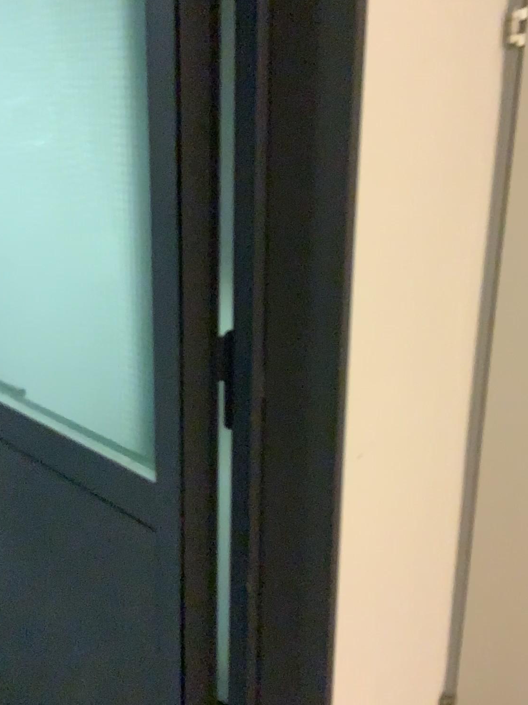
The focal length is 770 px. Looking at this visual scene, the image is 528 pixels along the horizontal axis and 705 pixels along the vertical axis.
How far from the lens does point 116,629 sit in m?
1.34

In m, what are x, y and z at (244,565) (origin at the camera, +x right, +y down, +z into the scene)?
(-0.03, 0.31, 1.13)

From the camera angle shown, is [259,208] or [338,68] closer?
[338,68]

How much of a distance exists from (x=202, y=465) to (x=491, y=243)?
0.77 meters

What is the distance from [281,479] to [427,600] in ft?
2.59

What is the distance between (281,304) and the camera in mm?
979

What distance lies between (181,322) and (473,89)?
68cm

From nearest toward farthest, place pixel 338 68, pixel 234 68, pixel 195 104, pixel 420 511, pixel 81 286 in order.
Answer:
pixel 338 68
pixel 234 68
pixel 195 104
pixel 81 286
pixel 420 511

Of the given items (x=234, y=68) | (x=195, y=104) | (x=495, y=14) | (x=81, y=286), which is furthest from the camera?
(x=495, y=14)

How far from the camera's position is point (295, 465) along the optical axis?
104cm

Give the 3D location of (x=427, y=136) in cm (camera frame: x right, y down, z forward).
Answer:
(26, -34, 119)

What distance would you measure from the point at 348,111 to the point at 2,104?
2.27 ft

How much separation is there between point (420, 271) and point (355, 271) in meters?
0.35

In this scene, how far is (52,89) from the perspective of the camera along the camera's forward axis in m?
1.18

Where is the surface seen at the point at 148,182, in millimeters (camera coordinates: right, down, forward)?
(-157, -231, 1043)

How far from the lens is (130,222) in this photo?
1104 millimetres

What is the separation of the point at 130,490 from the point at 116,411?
125 mm

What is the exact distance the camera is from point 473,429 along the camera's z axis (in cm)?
166

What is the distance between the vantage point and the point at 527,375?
1.56m

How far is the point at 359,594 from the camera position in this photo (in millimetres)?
1269

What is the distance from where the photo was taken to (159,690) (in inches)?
50.5

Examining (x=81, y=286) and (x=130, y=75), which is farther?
(x=81, y=286)
